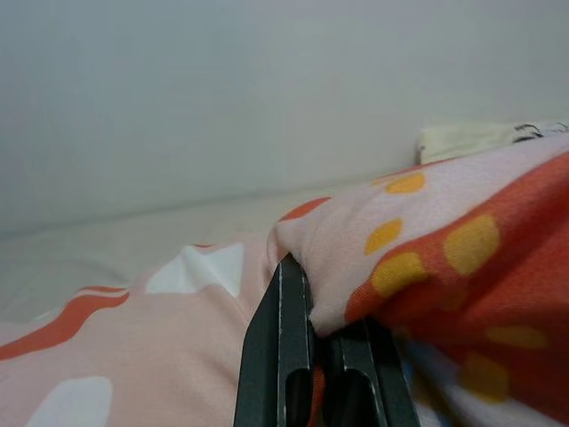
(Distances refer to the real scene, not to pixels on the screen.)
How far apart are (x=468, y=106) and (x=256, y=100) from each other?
521mm

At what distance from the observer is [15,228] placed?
2.997 feet

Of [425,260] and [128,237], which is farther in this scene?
[128,237]

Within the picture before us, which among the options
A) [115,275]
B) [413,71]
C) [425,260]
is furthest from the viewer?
[413,71]

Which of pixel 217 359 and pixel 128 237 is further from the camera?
pixel 128 237

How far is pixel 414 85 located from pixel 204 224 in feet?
1.943

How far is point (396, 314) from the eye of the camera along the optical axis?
7.1 cm

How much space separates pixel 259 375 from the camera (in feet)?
0.213

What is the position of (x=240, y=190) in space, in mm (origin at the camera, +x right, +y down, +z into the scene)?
(-115, -60, 920)

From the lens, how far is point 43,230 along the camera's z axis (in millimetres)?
924

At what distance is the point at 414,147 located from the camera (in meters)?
0.915

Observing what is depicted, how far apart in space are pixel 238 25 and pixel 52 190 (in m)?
0.597

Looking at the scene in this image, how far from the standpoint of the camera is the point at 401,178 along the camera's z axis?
84mm

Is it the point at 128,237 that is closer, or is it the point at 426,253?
the point at 426,253

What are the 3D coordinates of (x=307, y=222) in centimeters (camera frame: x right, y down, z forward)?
(0.6, 0.2, 9.9)

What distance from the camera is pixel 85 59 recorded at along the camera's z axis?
0.820 m

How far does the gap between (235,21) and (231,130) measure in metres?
0.239

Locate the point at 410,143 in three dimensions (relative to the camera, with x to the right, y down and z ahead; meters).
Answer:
(0.311, -0.178, 0.912)

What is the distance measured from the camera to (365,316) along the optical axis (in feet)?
0.246

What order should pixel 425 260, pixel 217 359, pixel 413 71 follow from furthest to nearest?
1. pixel 413 71
2. pixel 217 359
3. pixel 425 260

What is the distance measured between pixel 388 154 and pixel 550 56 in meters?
0.440

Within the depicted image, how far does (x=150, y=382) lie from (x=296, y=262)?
0.055 m

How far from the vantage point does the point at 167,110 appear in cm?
85.0
